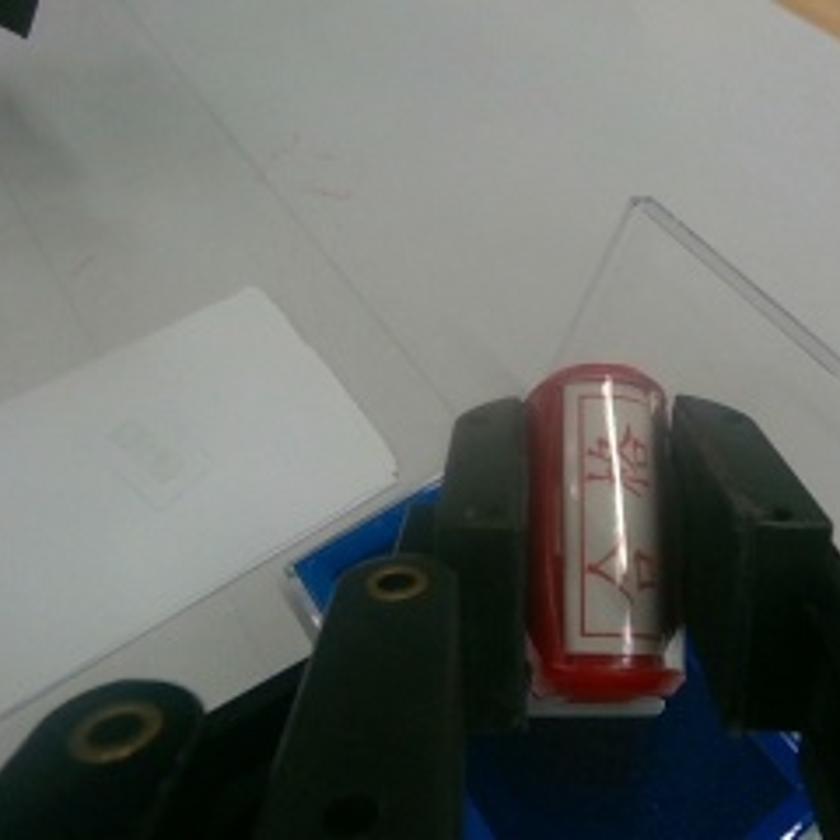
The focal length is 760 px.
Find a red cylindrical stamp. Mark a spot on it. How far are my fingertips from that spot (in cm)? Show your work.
Where the fingertips would meet: at (591, 463), depth ≈ 11.2 cm
Red cylindrical stamp: at (603, 526), depth ≈ 8.7 cm
Ahead = object depth - fingertip depth = 8.7 - 11.2 = -2.5 cm
Right of the fingertips ≈ 0.0 cm
Down from the fingertips ≈ 0.6 cm
Distance = sqrt(ahead^2 + right^2 + down^2) = sqrt((-2.5)^2 + 0.0^2 + 0.6^2) = 2.6 cm
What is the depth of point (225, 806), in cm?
6.1
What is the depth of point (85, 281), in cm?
29.2
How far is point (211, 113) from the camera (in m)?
0.352
